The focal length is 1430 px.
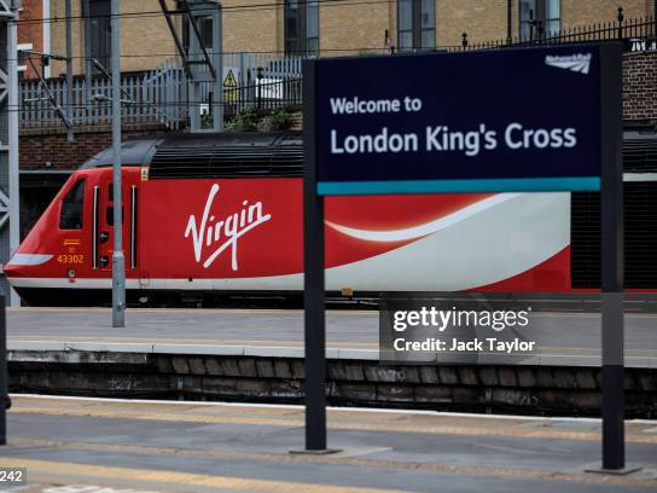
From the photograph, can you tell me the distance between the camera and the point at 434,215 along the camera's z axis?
84.3ft

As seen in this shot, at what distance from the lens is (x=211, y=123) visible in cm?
3728

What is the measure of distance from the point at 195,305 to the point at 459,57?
18636 millimetres

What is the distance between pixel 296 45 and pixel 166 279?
17749 mm

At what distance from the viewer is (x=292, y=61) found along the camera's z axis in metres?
39.4

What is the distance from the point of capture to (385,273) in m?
26.6

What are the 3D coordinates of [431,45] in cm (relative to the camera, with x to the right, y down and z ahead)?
(303, -591, 4219)

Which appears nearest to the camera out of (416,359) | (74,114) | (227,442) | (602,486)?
(602,486)

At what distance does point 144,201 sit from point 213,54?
5.97m

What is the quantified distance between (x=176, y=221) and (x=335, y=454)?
17.7 metres

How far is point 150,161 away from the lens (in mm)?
28588

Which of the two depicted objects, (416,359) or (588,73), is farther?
(416,359)

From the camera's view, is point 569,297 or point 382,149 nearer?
point 382,149

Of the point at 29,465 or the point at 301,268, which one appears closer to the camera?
the point at 29,465

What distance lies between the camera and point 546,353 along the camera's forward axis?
672 inches

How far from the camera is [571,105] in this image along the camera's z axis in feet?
33.8

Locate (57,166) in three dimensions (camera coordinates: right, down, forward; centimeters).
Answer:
(-719, -213, 3799)

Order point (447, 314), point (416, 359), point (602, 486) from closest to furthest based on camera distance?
1. point (602, 486)
2. point (416, 359)
3. point (447, 314)

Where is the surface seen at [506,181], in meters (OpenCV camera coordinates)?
(1.31, -0.47, 10.53)

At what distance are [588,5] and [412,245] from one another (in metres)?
16.0

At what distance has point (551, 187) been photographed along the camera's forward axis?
10323mm

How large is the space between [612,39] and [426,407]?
19.9m

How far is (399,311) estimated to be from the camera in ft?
83.5
